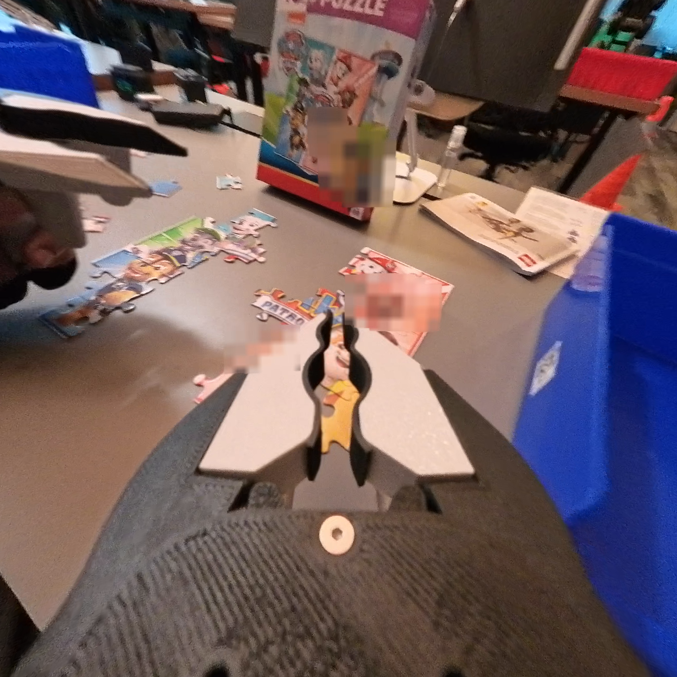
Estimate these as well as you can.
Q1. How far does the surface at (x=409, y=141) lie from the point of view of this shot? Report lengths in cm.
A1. Roughly 43.4 cm from the viewpoint.

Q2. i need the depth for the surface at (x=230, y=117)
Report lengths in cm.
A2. 59.9 cm or so.

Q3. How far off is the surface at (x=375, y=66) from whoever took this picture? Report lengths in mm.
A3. The camera is 309 mm from the surface at (x=375, y=66).

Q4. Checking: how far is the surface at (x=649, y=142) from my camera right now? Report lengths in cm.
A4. Its depth is about 161.5 cm.

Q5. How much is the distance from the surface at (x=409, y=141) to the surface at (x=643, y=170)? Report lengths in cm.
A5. Estimated: 470.7 cm.

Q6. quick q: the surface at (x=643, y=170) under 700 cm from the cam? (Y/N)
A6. Y

